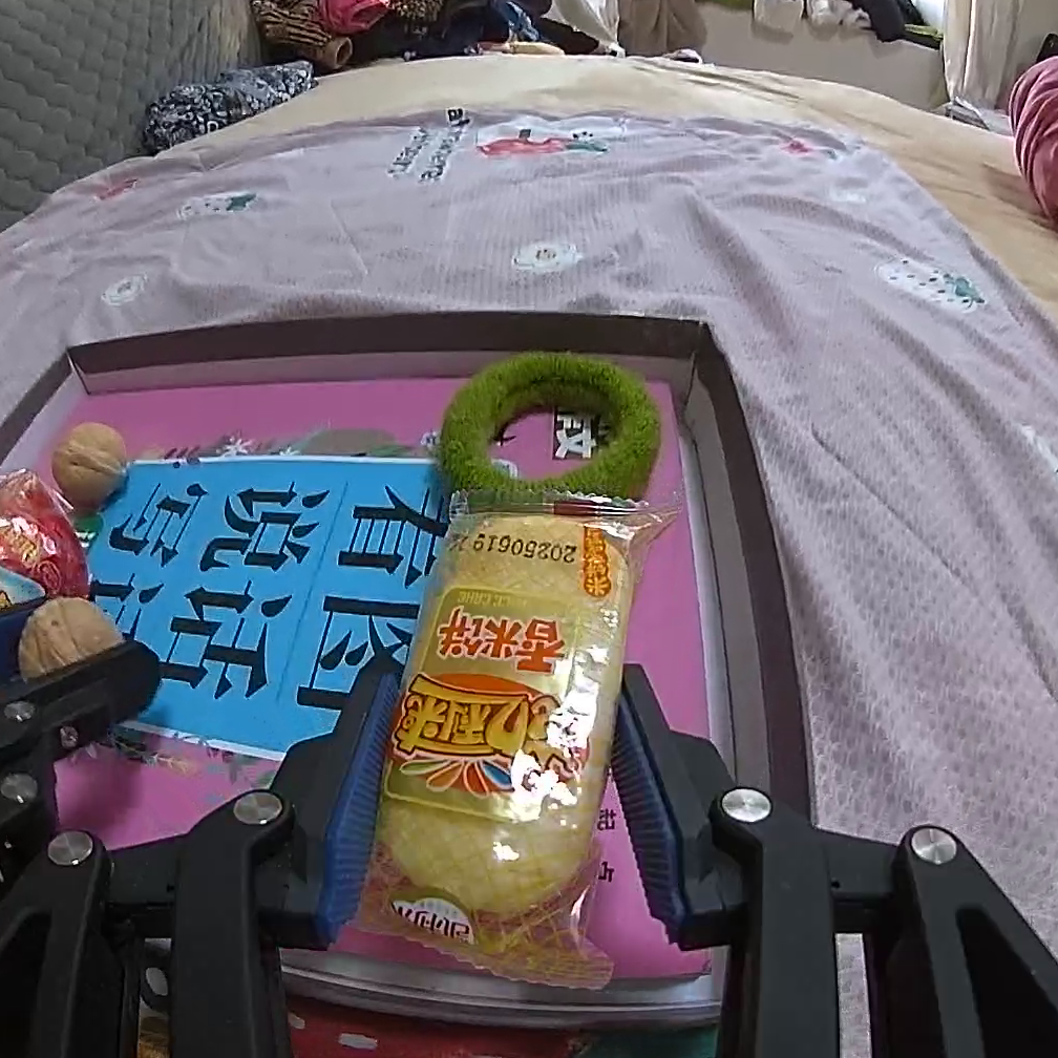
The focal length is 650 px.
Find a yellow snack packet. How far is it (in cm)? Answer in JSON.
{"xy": [495, 771], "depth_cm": 9.5}
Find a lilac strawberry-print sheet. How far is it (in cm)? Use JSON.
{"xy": [1032, 657], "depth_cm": 15.2}
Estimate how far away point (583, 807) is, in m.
0.094
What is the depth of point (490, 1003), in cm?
9.6
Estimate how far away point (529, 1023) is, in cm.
9.0
